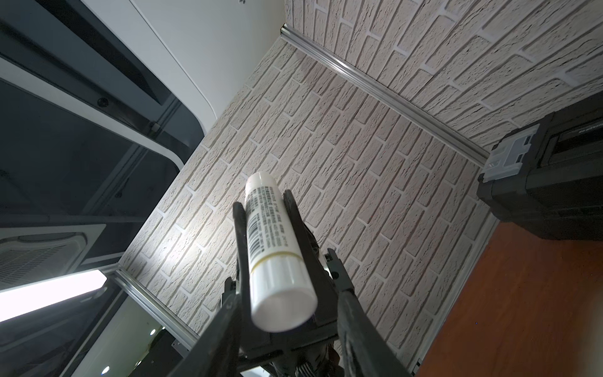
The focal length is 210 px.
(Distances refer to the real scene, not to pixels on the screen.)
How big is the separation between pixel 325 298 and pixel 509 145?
24.94 inches

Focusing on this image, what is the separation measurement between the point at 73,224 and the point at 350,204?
91.74 inches

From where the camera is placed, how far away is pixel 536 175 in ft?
1.31

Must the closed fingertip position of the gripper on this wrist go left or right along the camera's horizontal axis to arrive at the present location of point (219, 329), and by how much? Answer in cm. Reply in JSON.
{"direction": "left", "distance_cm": 2.3}

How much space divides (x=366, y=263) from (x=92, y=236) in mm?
2522

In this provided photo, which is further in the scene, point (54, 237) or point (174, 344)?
point (54, 237)

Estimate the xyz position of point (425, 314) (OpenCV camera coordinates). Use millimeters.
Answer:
(445, 399, 699)

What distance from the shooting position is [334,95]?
2.672 feet

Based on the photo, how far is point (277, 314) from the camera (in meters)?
0.08

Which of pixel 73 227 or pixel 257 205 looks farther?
pixel 73 227

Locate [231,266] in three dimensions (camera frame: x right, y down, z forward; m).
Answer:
(-0.206, 0.263, 0.733)

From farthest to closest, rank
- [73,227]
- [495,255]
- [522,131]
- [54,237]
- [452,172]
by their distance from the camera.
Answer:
[73,227] > [54,237] > [452,172] > [495,255] > [522,131]

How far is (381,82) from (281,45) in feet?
1.36

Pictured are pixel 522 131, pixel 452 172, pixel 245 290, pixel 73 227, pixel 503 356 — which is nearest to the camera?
pixel 245 290

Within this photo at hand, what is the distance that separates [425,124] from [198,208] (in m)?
0.87

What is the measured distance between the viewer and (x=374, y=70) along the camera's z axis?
750 millimetres

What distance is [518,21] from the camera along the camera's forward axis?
42.7 cm

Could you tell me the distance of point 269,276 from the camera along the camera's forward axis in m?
0.08

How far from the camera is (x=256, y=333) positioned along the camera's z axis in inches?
5.20

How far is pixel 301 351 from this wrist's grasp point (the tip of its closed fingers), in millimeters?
85

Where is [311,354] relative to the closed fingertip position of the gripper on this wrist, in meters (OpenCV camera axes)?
(0.015, 0.070, 0.066)

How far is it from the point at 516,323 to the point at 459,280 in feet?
0.89

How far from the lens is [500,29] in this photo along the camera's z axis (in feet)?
1.49

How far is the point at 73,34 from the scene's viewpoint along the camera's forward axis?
5.119 feet

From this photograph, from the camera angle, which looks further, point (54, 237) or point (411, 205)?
point (54, 237)

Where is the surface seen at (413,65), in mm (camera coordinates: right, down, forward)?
(374, -338, 645)

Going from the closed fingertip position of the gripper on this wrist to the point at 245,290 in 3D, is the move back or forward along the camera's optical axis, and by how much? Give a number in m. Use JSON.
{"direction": "forward", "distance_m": 0.020}
